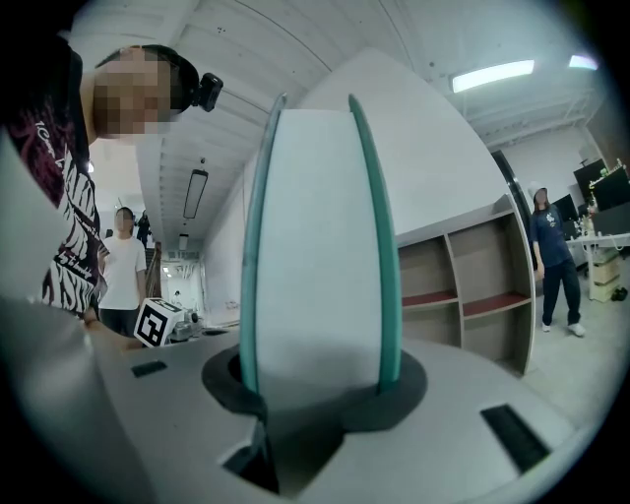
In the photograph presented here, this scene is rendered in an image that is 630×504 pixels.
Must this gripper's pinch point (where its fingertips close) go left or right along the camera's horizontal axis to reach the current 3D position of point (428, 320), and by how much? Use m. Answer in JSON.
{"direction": "right", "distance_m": 0.467}

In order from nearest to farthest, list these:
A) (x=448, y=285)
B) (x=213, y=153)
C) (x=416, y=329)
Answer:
(x=448, y=285), (x=416, y=329), (x=213, y=153)

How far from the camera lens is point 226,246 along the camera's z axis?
6.778ft

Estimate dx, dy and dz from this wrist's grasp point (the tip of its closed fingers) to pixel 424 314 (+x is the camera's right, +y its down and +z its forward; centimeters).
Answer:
(45.3, 20.9, 40.0)

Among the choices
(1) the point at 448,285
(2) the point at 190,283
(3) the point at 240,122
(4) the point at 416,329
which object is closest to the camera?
(1) the point at 448,285

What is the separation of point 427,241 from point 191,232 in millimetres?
4309

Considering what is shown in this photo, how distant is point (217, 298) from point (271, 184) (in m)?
3.348

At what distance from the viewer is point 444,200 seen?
0.458 meters

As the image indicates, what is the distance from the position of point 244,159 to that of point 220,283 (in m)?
2.026

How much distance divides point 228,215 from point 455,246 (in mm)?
2546

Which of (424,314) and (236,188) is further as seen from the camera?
(236,188)

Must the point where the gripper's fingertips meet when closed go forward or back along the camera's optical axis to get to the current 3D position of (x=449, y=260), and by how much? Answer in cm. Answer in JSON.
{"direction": "forward", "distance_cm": 29.5}

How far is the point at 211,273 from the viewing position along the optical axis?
9.331ft

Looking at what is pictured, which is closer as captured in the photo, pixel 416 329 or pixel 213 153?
pixel 416 329

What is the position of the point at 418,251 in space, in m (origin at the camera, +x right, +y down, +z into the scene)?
(0.416, 0.002, 0.537)

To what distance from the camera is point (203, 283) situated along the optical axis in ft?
11.751

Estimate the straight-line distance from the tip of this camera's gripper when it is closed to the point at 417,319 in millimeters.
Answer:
645

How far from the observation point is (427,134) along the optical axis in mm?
468

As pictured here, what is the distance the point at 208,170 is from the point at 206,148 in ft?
1.278

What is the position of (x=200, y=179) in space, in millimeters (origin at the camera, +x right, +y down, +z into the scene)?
(-1339, -823, 1351)

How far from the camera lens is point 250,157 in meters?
1.655

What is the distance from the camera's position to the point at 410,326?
53.8cm

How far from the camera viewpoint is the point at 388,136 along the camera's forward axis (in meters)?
0.589

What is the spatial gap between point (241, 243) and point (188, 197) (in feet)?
3.373

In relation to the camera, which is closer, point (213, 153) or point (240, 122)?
point (240, 122)

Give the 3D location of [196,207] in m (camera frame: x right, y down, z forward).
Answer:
(-1.774, -0.648, 1.789)

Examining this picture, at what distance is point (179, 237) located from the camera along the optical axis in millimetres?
2586
